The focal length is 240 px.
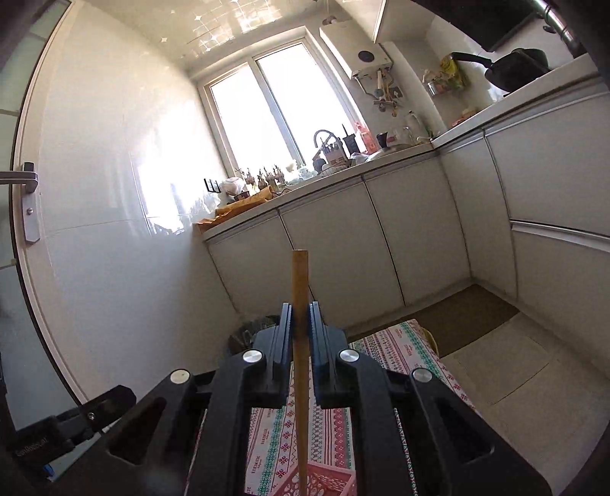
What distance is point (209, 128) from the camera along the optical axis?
64.23 inches

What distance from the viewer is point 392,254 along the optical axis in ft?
3.310

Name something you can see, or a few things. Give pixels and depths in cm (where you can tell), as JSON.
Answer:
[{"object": "wooden chopstick", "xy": [300, 343], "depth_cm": 11.4}, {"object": "basket", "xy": [317, 483]}]

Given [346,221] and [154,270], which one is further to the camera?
[346,221]

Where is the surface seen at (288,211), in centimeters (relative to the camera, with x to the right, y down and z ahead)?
(-5.6, -18.3, 102.5)

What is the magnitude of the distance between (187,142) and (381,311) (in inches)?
57.26

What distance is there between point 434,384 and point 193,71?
2372 millimetres

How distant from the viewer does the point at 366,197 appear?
97.7 cm

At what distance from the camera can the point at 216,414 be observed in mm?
49

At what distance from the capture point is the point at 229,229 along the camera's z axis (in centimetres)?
107.0

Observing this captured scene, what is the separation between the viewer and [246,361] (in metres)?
0.076

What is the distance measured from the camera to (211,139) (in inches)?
63.38

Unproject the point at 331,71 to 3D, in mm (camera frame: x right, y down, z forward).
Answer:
(236, -1411, 1427)

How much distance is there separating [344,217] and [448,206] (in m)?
0.510

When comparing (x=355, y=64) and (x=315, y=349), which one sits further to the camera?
(x=355, y=64)

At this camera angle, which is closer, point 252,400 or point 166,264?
point 252,400

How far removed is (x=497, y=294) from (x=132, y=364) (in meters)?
1.399

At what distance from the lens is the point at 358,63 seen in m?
1.178
